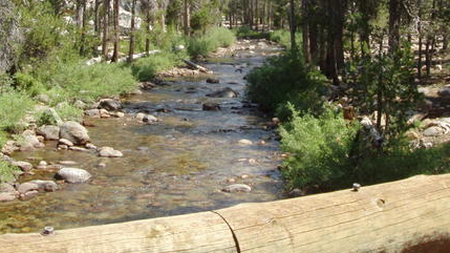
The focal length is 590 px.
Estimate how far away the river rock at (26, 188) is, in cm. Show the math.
Edges: (16, 189), (39, 183)
Actual span ≈ 41.2 cm
Span in pixels = sqrt((39 - 16)^2 + (189 - 183)^2) = 24 px
Distance from the camera = focal length * actual span / span in pixels = 590 * 41.2 / 24 = 1012.8 cm
